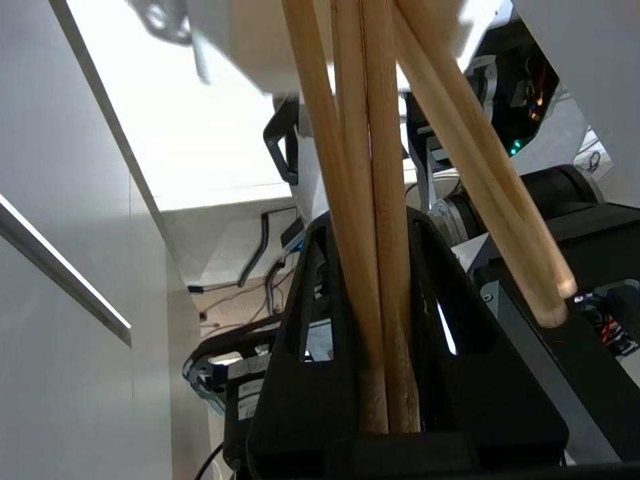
**Is the spot at <246, 121> nearer the camera than the spot at <283, 123>, or is it the reverse?**
spot at <283, 123>

**Does the spot at <255, 246> lie beyond 2 m of the camera?**
no

**For this image, determine the depth of the spot at <303, 195>. Report lengths in m.**
0.777

